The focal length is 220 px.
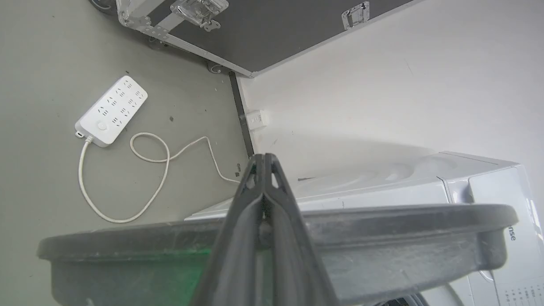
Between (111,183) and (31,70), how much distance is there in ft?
1.10

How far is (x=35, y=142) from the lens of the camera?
0.46 m

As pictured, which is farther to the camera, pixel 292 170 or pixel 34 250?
pixel 292 170

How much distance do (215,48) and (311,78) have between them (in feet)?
1.68

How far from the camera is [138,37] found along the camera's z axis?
2.562 feet

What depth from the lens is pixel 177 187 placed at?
761 millimetres

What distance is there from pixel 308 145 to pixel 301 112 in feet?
0.60

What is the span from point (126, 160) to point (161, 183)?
0.14 m

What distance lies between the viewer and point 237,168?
1.10 m

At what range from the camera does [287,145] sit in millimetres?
1203

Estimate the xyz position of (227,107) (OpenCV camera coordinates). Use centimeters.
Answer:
(-24.4, -24.7, 116.4)

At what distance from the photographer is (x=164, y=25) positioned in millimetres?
708

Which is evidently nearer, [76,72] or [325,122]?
[76,72]

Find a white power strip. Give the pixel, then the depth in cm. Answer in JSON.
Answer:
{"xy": [110, 110], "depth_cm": 61.2}

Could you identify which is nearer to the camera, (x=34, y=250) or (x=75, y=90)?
(x=34, y=250)

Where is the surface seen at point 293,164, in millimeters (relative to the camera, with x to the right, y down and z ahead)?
(118, 65, 1188)

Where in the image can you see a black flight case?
(273, 28)

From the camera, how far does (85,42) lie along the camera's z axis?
0.60 m

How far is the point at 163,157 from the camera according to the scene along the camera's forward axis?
744 millimetres
